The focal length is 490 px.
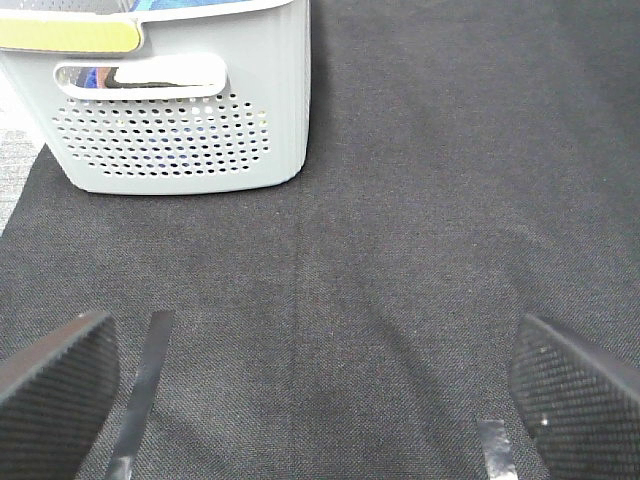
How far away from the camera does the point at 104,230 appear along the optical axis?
454 mm

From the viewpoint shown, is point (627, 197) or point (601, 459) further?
point (627, 197)

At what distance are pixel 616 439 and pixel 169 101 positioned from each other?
14.27 inches

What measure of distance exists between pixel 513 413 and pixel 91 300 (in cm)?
33.1

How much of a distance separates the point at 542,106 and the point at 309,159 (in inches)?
10.10

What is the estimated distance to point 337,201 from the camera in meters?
0.46

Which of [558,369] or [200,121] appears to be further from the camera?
[200,121]

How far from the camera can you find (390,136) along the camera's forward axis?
511 millimetres

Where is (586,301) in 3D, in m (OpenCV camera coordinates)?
(0.206, 0.064, 0.383)

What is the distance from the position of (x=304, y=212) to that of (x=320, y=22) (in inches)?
12.68

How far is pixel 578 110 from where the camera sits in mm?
522

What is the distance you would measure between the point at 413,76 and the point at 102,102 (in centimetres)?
34.5

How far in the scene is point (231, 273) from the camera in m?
0.42

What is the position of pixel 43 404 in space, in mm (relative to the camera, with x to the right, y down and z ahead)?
(-47, 32, 86)

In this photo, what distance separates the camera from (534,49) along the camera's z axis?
59.5cm

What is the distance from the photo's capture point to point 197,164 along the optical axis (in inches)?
17.27

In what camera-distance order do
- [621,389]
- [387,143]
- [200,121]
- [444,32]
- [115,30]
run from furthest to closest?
[444,32], [387,143], [200,121], [115,30], [621,389]

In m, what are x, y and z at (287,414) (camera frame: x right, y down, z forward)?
(-0.021, 0.135, 0.340)

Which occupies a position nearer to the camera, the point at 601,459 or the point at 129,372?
the point at 601,459

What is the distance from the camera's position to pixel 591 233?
423 millimetres

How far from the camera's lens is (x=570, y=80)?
55.6cm

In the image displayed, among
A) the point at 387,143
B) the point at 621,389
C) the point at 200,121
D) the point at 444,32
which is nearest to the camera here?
the point at 621,389

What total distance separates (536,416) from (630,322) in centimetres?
32.7
